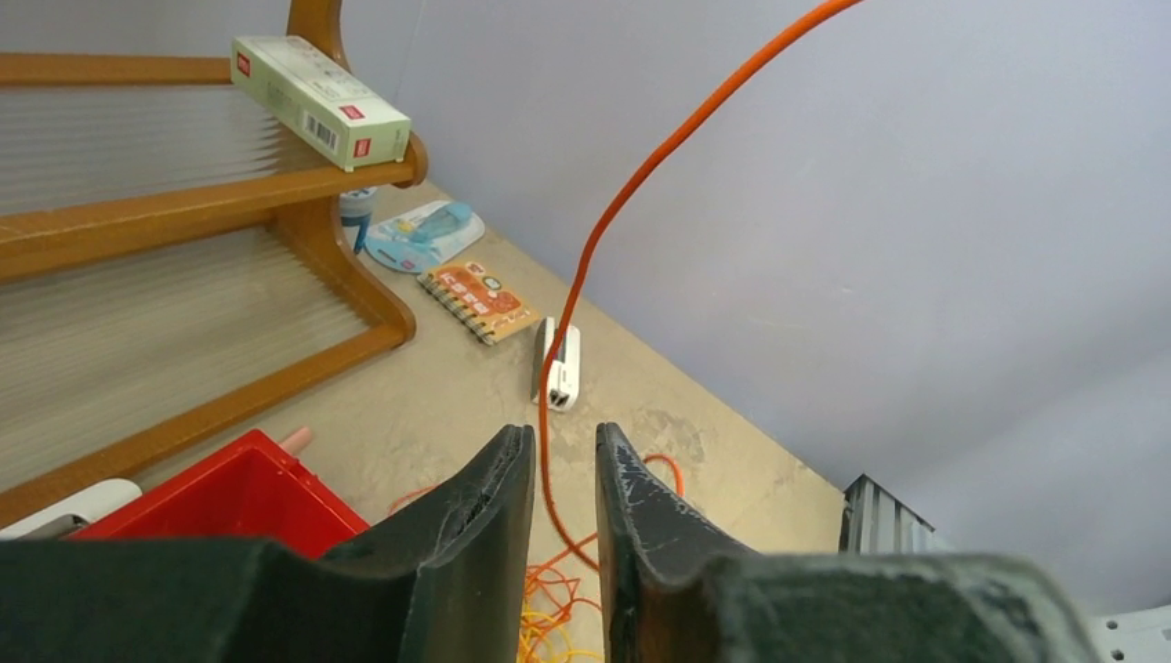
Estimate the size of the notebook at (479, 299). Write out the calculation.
True span ≈ 10.6 cm
Endpoints: (442, 265), (516, 332)
Apparent span = √((516 - 442)² + (332 - 265)²) = 100 px
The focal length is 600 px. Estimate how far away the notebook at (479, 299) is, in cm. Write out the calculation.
Depth = focal length × true span / apparent span = 600 × 10.6 / 100 = 63.6 cm
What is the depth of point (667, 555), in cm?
7.0
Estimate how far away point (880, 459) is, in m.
0.680
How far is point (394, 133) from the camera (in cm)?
40.2
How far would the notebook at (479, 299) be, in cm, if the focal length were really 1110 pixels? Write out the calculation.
Depth = focal length × true span / apparent span = 1110 × 10.6 / 100 = 117.7 cm
